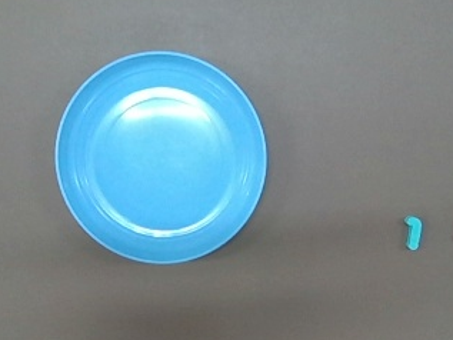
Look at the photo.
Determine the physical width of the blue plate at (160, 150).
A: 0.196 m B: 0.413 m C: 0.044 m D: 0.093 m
A

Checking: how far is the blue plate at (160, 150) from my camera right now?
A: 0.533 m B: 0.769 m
A

